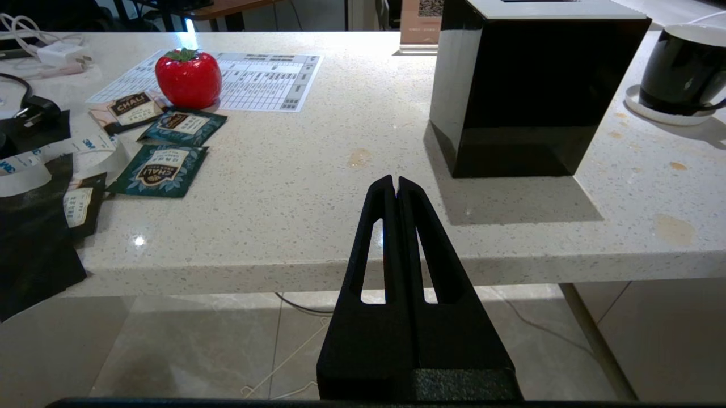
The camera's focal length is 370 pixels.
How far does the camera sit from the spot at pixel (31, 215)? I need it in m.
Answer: About 0.33 m from the camera.
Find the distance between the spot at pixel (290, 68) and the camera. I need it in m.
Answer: About 0.62 m.
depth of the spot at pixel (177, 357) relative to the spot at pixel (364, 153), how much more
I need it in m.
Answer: by 0.72 m
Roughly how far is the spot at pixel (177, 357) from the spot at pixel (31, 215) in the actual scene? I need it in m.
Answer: roughly 0.99 m
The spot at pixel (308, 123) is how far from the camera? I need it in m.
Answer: Its depth is about 0.47 m.
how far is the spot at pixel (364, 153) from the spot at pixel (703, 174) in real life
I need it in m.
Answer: Around 0.37 m, point to point.
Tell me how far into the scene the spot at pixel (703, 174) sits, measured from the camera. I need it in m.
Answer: About 0.40 m from the camera.
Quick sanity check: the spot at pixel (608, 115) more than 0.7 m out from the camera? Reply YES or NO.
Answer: NO
